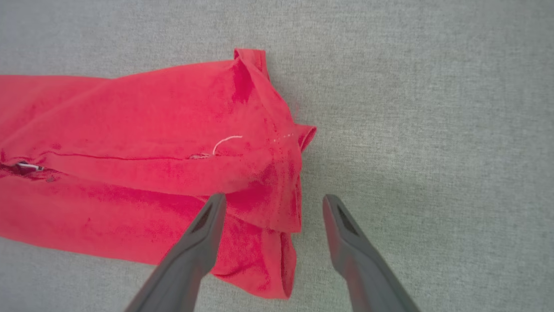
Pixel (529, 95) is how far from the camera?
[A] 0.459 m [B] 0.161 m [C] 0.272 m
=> [B]
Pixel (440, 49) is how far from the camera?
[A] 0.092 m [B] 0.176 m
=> [B]
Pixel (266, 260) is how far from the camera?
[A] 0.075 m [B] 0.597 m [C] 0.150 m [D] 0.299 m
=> [C]
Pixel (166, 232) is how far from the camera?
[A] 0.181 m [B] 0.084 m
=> [A]
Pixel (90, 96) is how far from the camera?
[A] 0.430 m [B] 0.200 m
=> [B]
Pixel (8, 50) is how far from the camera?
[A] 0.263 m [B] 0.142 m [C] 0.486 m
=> [A]
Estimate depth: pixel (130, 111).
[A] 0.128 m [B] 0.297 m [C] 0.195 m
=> [C]
